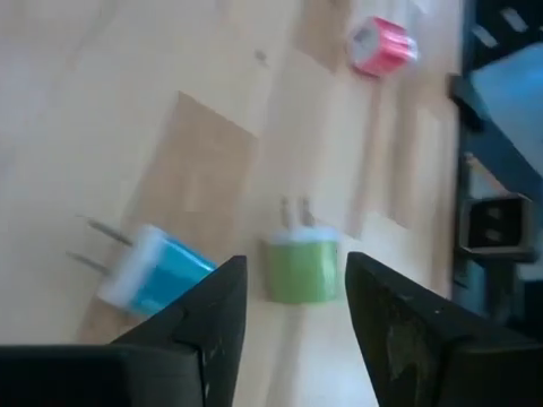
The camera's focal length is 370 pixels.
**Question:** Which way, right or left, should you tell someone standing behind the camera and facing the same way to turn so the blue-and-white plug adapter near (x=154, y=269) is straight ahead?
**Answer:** left

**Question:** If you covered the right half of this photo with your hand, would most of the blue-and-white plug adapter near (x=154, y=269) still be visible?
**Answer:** yes

